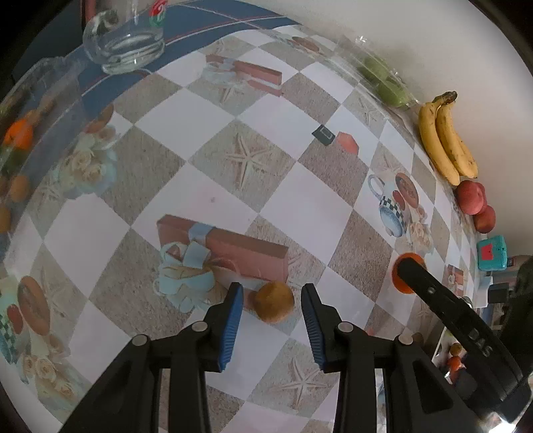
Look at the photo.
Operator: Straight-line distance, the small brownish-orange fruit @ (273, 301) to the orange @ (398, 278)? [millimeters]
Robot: 109 mm
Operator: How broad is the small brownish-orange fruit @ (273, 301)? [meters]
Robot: 0.027 m
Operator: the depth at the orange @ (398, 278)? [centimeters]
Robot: 14.5 cm
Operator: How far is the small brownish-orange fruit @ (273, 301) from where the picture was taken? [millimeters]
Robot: 121 mm
